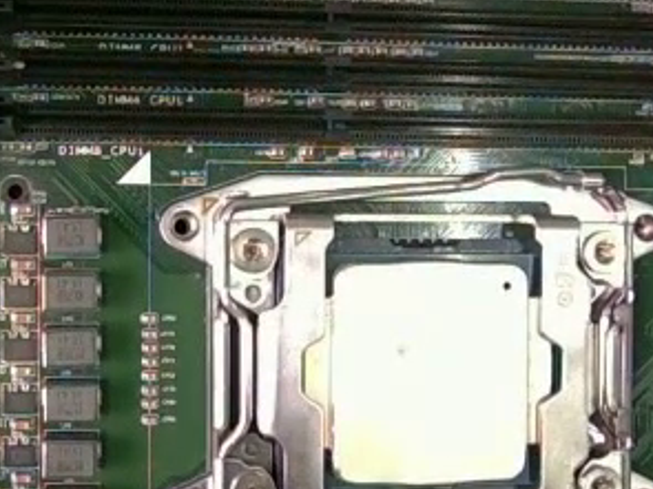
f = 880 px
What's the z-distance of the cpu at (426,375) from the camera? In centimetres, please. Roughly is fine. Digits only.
17

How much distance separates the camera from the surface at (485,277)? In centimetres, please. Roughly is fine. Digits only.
18

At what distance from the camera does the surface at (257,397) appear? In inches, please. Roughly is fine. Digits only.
7

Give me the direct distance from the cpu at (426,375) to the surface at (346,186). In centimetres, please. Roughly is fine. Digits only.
4

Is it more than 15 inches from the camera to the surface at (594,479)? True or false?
False

